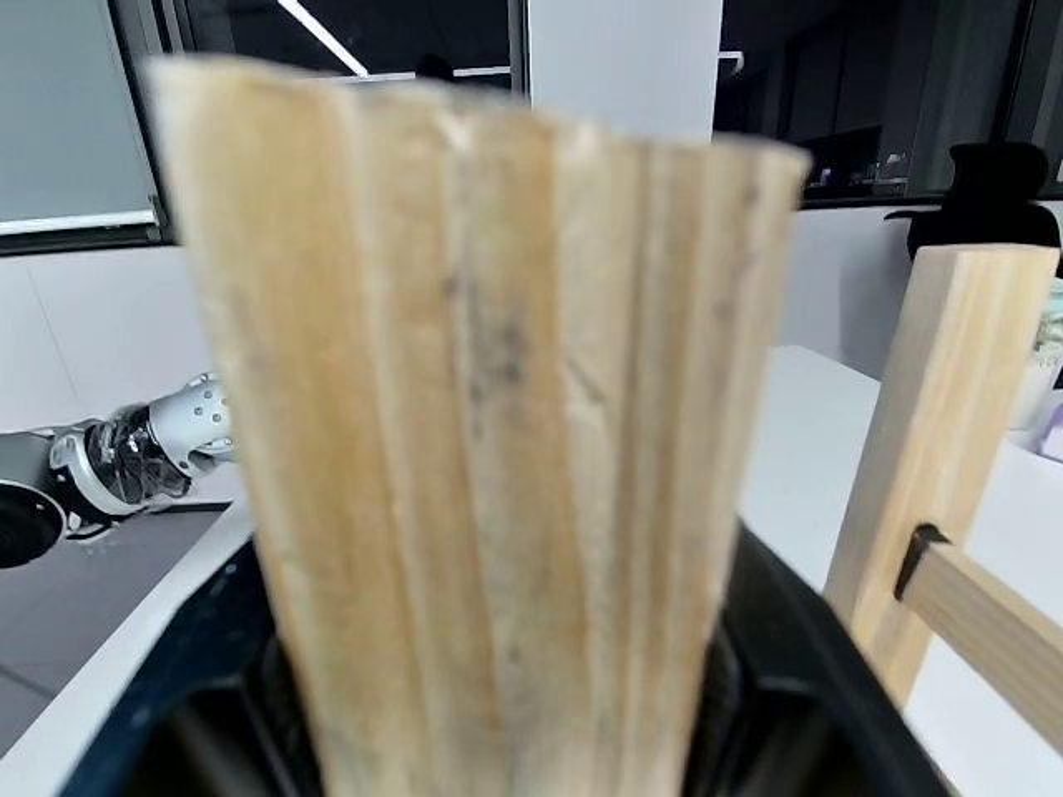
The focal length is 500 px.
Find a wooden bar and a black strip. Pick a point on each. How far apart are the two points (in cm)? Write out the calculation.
Wooden bar: pixel (975, 298), depth ≈ 12.9 cm
Black strip: pixel (924, 535), depth ≈ 15.2 cm
Difference in the image plane ≈ 6.6 cm
Depth difference = 15.2 - 12.9 = 2.3 cm
Total distance = √(difference in the image plane² + depth difference²) = √(6.6² + 2.3²) = 7.0 cm
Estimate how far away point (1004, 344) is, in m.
0.134
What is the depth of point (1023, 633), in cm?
12.6
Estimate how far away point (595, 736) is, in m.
0.064
